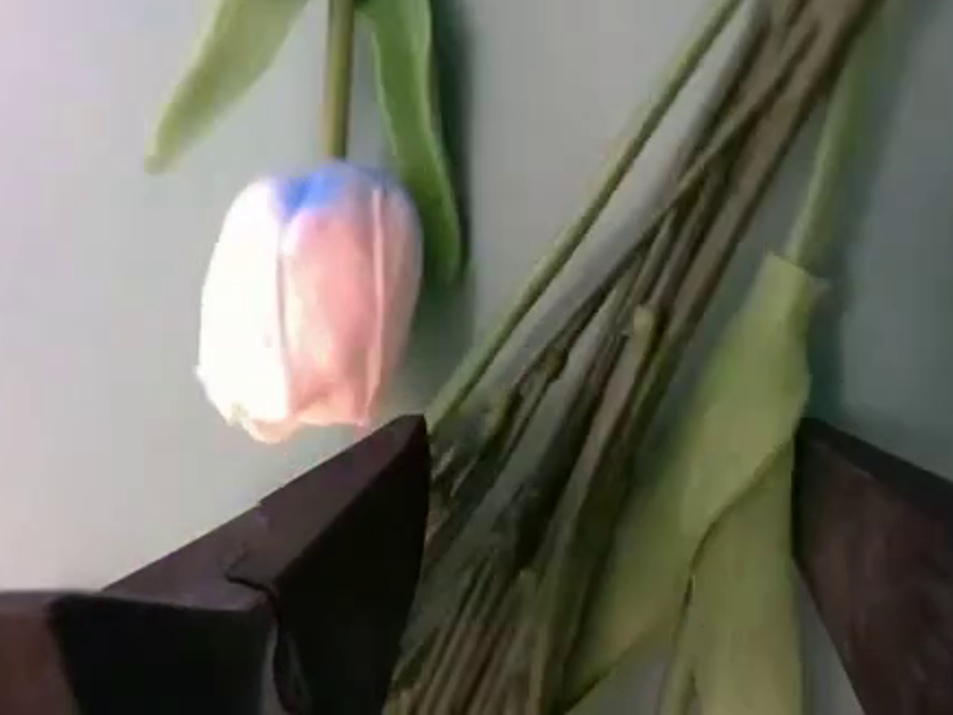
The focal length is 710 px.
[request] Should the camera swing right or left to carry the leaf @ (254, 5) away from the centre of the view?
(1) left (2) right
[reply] 2
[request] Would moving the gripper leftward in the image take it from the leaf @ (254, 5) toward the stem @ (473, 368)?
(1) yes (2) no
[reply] 2
